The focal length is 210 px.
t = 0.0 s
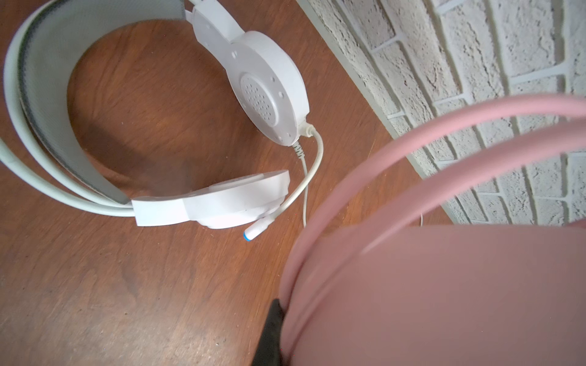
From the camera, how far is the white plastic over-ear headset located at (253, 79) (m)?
That's 0.182 m.
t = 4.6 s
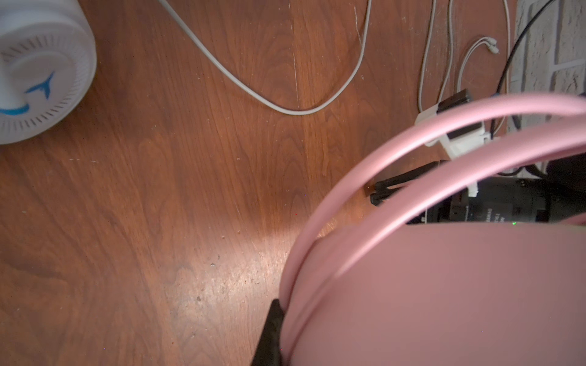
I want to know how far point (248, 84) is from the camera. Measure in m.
The camera is 0.206 m from point (248, 84).
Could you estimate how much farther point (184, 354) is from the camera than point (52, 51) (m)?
Depth difference is 0.107 m.
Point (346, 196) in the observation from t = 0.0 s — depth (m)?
Around 0.062 m.
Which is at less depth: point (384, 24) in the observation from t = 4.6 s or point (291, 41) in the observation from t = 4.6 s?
Should be point (291, 41) in the observation from t = 4.6 s.
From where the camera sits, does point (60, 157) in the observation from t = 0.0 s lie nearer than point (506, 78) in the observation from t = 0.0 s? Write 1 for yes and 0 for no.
1
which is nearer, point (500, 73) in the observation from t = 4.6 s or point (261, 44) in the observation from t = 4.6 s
Point (261, 44) in the observation from t = 4.6 s is closer to the camera.
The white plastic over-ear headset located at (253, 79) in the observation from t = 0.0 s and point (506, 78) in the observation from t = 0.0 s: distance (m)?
I'd say 0.353 m.
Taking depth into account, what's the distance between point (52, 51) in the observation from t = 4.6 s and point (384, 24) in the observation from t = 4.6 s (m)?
Somewhere around 0.339 m.
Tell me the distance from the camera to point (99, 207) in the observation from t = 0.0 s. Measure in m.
Point (99, 207) in the observation from t = 0.0 s sits about 0.149 m away.
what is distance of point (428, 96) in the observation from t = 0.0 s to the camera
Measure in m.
Its depth is about 0.356 m.
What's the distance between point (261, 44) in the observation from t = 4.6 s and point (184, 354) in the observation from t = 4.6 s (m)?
Looks like 0.303 m.
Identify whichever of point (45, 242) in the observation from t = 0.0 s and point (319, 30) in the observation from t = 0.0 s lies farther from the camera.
Point (319, 30) in the observation from t = 0.0 s is the farther one.
